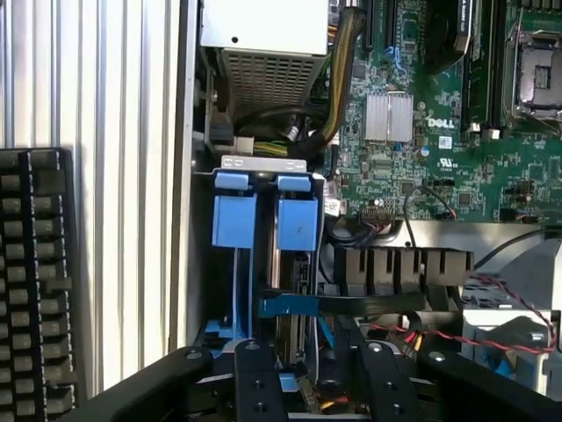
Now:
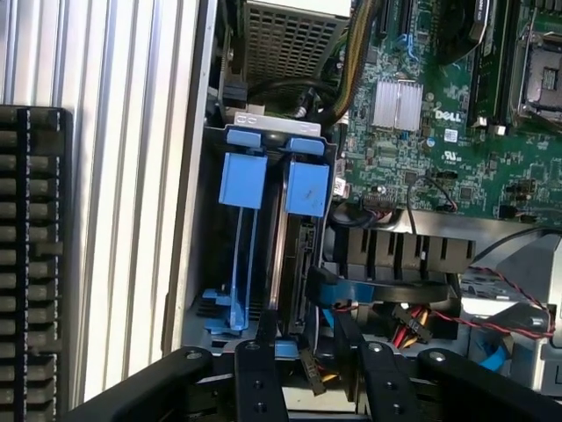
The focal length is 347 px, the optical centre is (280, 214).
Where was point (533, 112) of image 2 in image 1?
[527, 113]
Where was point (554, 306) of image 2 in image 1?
[558, 312]
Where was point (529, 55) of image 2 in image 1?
[519, 56]
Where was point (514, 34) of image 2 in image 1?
[502, 35]
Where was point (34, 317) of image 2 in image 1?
[49, 353]
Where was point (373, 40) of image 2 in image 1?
[360, 54]
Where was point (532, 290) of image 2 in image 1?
[534, 298]
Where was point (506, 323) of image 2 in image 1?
[507, 339]
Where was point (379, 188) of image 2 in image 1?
[377, 201]
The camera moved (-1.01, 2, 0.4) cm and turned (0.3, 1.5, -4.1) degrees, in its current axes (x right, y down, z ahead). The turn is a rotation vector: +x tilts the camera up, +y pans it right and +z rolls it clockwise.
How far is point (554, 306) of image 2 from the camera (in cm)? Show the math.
Match in image 1: (558, 312)
Lens distortion: small
Corrected for the turn = (558, 312) rotated by (-0.3, -1.5, 4.1) degrees = (536, 331)
Parallax in y = 331 − 306 = 25 px
Pixels from centre = 331 − 214 = 117 px
Depth = (focal length × move down − pixels from centre × move ahead) ÷ parallax = (347 × 2 − 117 × 0.4) ÷ 25 = (694 − 46.8) ÷ 25 = 647.2 ÷ 25 = 25.9 cm
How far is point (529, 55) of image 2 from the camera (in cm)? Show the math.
Match in image 1: (519, 56)
Lens distortion: small
Corrected for the turn = (519, 56) rotated by (-0.3, -1.5, 4.1) degrees = (516, 78)
Parallax in y = 78 − 55 = 23 px
Pixels from centre = 78 − 214 = -136 px
Depth = (focal length × move down − pixels from centre × move ahead) ÷ parallax = (347 × 2 − (-136) × 0.4) ÷ 23 = (694 − (-54.4)) ÷ 23 = 748.4 ÷ 23 = 32.5 cm
